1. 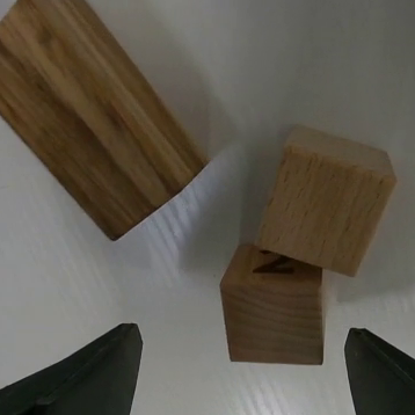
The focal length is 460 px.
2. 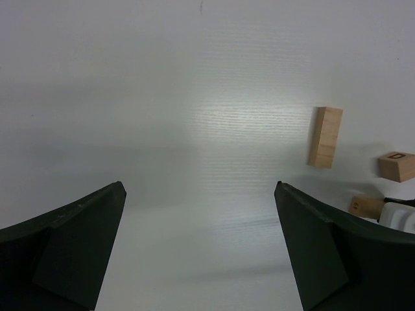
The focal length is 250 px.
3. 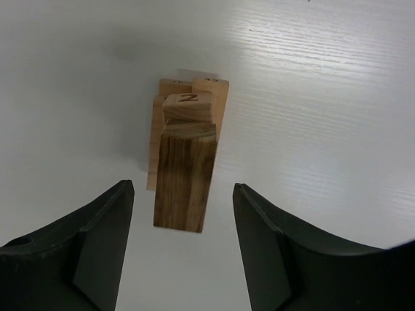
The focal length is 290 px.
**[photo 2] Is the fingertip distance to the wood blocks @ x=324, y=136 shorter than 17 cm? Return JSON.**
{"result": false}

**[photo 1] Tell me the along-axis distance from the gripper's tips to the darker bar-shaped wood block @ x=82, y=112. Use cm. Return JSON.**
{"result_cm": 2.7}

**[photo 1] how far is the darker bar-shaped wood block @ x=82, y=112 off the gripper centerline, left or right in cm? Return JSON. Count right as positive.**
{"right_cm": -3.9}

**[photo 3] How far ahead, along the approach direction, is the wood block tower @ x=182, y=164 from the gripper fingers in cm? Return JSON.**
{"result_cm": 1.2}

